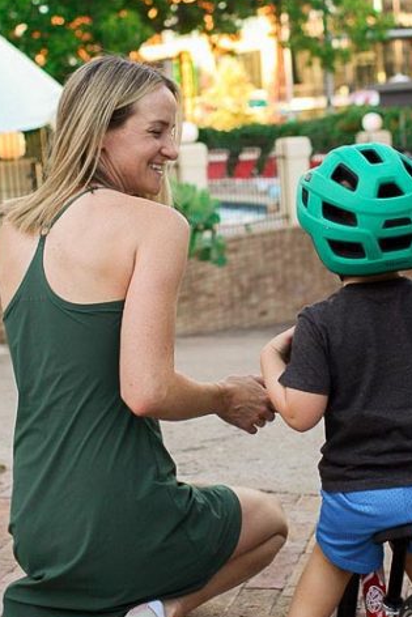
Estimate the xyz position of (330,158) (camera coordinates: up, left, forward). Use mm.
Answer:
(340, -282, 3069)

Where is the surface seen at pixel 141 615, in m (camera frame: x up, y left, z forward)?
(-0.71, 0.15, 3.22)

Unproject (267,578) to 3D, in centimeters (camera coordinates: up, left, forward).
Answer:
(-84, -19, 435)

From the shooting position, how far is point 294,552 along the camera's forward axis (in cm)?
460

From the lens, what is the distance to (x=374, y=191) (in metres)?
2.91

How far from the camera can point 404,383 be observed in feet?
9.82

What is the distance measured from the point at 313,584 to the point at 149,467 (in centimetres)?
47

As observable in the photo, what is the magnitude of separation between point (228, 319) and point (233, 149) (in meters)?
6.50

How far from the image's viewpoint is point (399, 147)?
20.9m

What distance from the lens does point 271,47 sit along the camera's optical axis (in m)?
73.3

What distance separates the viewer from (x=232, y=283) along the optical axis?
16.2m

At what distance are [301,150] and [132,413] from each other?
582 inches

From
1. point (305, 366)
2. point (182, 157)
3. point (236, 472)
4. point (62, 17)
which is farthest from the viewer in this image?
point (62, 17)

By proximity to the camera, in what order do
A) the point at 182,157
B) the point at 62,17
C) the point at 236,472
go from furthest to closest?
the point at 62,17
the point at 182,157
the point at 236,472

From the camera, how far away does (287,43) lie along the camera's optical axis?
32498 millimetres

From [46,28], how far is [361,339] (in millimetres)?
28876

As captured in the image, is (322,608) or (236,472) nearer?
(322,608)

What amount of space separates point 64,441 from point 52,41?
2809cm

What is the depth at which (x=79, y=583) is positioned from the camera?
10.6ft

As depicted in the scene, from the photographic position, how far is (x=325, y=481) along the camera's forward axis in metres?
3.10

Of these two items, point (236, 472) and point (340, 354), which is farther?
point (236, 472)

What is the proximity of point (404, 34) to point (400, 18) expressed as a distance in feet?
46.8

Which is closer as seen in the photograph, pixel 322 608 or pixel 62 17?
pixel 322 608
